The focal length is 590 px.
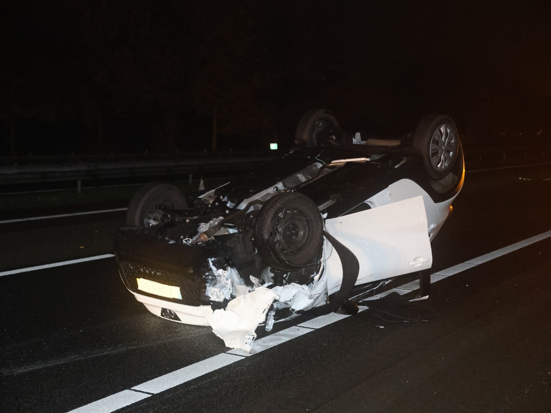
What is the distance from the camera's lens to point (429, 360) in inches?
172

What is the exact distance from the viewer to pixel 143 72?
1265 inches

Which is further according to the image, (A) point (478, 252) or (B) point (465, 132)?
(B) point (465, 132)

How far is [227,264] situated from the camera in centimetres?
442

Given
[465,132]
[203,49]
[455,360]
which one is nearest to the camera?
[455,360]

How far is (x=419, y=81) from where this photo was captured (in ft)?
207

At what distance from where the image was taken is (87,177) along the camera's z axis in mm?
16627

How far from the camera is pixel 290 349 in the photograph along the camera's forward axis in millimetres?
4581

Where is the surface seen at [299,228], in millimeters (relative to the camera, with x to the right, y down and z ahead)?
(180, 168, 4521)

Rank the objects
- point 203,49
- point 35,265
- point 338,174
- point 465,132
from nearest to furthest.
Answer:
point 338,174
point 35,265
point 203,49
point 465,132

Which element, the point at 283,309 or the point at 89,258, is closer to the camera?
the point at 283,309

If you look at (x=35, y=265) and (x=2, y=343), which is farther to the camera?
(x=35, y=265)

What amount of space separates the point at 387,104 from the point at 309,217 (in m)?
58.8

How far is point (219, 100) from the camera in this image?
34.0 meters

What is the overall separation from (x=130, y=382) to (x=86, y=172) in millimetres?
13526

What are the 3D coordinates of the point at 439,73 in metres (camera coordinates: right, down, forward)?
(18.10, -14.63, 65.11)

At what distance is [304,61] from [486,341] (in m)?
35.1

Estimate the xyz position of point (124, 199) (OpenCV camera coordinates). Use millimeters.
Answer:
(-3616, -170, 14282)

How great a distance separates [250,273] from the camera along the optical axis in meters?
4.53

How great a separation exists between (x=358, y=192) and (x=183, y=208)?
1662 mm

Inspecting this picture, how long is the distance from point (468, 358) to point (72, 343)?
308 centimetres

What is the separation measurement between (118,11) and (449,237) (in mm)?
26254

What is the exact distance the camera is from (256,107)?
35239mm
